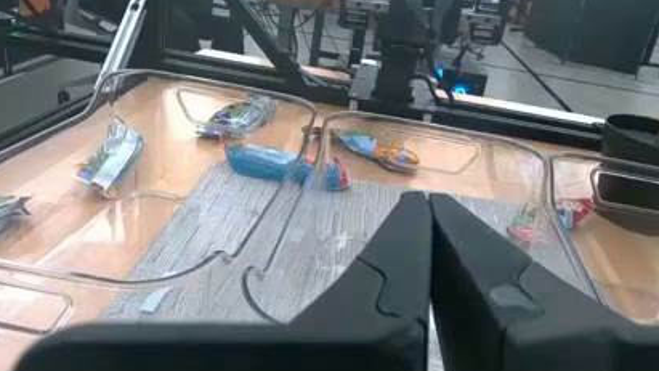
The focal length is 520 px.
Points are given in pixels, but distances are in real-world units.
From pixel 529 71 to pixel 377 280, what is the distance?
193.29 inches

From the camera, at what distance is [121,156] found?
19.12 inches

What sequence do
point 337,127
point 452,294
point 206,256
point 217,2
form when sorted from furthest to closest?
point 217,2
point 337,127
point 206,256
point 452,294

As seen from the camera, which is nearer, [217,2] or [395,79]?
[395,79]

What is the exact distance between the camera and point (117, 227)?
16.65 inches

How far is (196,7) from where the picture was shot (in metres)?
0.79

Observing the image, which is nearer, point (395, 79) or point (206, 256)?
point (206, 256)

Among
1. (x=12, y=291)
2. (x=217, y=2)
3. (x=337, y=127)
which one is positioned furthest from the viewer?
(x=217, y=2)

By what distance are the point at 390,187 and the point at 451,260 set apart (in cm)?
46.6

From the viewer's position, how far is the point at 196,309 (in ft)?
1.15

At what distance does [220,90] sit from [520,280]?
709 millimetres

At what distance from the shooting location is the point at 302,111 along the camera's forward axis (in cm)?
71.6

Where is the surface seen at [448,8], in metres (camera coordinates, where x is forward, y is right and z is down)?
(0.543, 0.129, -0.192)

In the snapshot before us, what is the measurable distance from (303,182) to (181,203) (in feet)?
0.39

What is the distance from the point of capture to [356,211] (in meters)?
0.49

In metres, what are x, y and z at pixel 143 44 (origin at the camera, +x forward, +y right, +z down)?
(0.750, -0.263, -0.202)

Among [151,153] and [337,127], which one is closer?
[151,153]

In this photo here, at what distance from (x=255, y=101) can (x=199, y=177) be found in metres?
0.19

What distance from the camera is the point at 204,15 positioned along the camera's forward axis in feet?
2.65

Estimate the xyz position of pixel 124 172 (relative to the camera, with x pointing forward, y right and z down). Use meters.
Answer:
(0.484, -0.182, -0.013)

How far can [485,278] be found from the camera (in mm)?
71

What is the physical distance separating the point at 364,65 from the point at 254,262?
48.8 centimetres

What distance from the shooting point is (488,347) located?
68 millimetres
